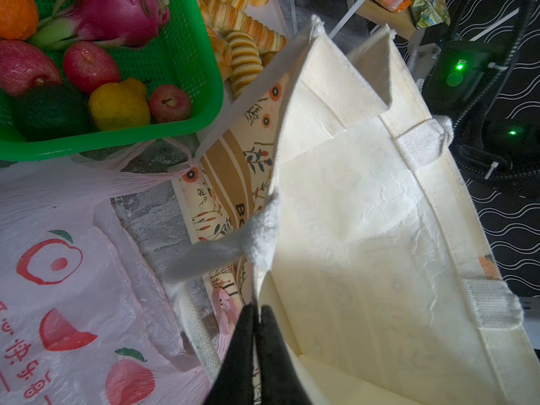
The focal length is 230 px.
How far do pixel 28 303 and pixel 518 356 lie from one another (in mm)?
479

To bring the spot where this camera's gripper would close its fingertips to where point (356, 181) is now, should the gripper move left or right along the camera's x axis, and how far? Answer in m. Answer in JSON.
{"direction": "right", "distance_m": 0.091}

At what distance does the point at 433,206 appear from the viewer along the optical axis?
0.711 ft

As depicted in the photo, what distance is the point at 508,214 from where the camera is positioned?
57.2 centimetres

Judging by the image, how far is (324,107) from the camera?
15.2cm

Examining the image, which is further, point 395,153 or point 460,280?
point 460,280

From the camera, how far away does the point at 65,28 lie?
257mm

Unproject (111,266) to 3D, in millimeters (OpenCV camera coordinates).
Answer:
(-205, 76, 286)

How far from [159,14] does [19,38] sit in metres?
0.158

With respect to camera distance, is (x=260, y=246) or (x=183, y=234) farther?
(x=183, y=234)

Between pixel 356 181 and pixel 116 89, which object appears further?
pixel 116 89

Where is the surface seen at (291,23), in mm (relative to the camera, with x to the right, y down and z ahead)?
(48, -386, 504)

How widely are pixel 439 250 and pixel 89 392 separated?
405mm

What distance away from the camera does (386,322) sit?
0.278 metres

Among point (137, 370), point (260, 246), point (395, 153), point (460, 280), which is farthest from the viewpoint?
point (137, 370)

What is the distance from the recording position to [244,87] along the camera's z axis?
381mm

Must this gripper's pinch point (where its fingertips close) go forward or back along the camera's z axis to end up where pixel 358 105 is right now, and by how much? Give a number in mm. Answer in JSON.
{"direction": "forward", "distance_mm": 49}

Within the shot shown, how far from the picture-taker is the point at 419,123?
186 millimetres

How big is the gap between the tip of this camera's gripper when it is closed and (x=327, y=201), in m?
0.182

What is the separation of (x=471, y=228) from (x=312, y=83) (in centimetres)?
19.4

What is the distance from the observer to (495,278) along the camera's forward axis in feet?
0.696

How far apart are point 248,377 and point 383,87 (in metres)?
0.164

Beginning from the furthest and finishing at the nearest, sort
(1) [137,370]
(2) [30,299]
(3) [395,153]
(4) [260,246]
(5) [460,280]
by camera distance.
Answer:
(1) [137,370] > (2) [30,299] > (5) [460,280] > (3) [395,153] > (4) [260,246]

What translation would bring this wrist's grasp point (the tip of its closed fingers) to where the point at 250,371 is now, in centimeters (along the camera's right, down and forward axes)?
(0.0, 0.0, -2.8)

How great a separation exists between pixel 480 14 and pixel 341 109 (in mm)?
660

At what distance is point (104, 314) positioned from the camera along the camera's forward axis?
277 mm

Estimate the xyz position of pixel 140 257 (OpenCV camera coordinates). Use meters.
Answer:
(-0.177, 0.069, 0.303)
